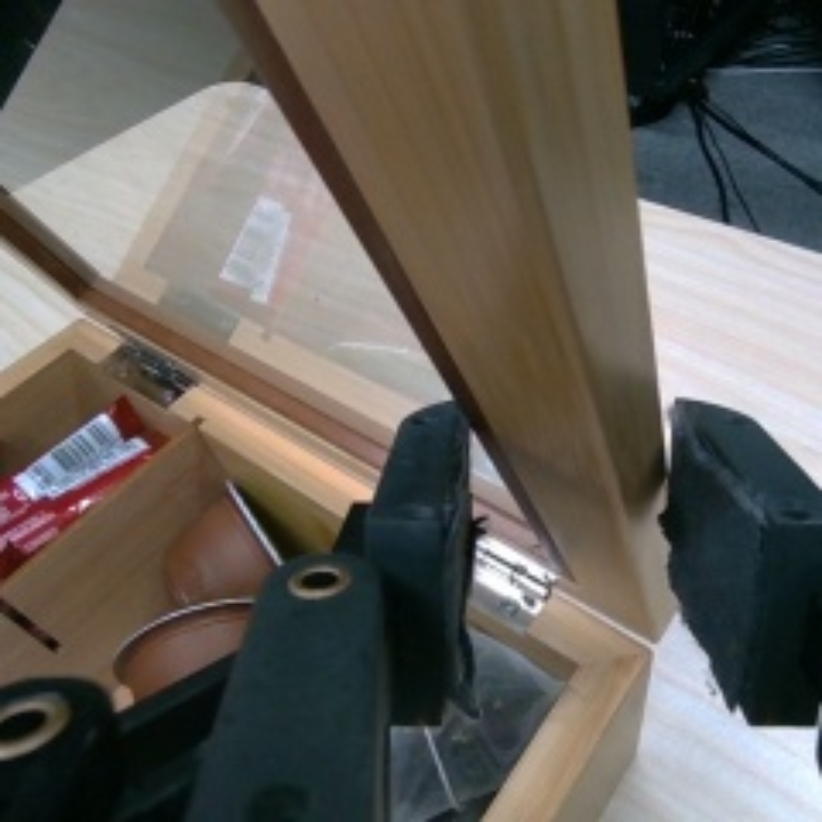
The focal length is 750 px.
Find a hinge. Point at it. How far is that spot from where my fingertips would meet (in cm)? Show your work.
Where the fingertips would meet: pixel (564, 453), depth ≈ 11.2 cm
Hinge: pixel (515, 580), depth ≈ 18.4 cm
Ahead = object depth − fingertip depth = 18.4 − 11.2 = 7.2 cm
Right of the fingertips ≈ -0.6 cm
Down from the fingertips ≈ 3.6 cm
Straight-line distance = √(ahead² + right² + down²) = √(7.2² + (-0.6)² + 3.6²) = 8.1 cm
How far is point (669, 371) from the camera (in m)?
0.327
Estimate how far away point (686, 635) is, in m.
0.247
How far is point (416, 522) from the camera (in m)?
0.070
